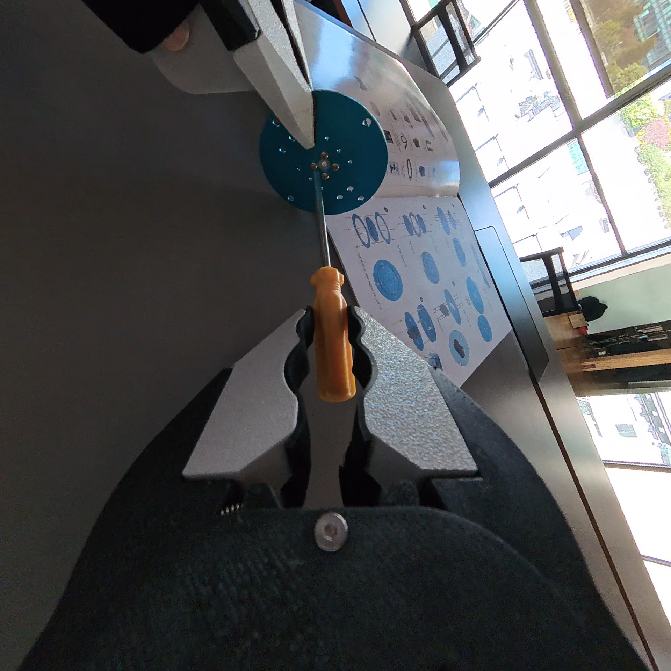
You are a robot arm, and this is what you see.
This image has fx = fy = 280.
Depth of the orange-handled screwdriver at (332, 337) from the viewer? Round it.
13 centimeters
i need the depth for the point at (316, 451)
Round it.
17 centimeters
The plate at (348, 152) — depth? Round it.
17 centimeters
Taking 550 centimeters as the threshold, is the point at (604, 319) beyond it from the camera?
no
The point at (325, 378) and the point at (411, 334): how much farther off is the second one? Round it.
13 centimeters
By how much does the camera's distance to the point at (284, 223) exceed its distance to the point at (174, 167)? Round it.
4 centimeters
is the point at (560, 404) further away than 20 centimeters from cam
yes
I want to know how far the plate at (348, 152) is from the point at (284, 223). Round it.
6 centimeters
